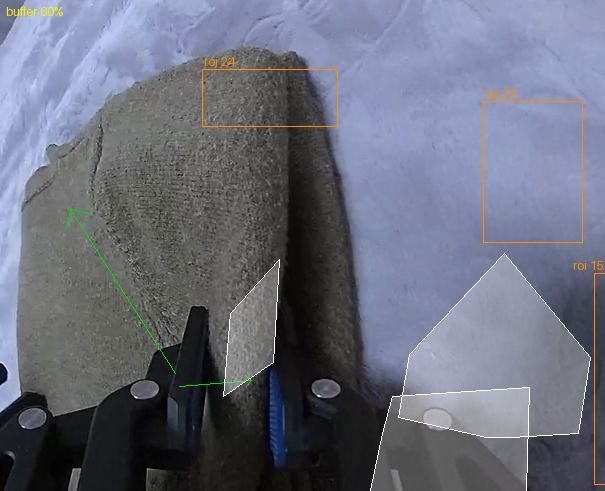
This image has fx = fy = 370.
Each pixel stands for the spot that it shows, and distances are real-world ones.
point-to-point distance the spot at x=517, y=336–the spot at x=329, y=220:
6.3 cm.
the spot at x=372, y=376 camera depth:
9.6 cm.
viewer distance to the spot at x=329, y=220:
10.9 cm.
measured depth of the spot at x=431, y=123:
9.6 cm.
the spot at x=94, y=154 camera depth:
15.1 cm.
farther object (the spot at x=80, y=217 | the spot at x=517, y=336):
The spot at x=80, y=217.
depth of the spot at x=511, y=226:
8.1 cm.
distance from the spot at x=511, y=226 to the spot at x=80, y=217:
17.6 cm.
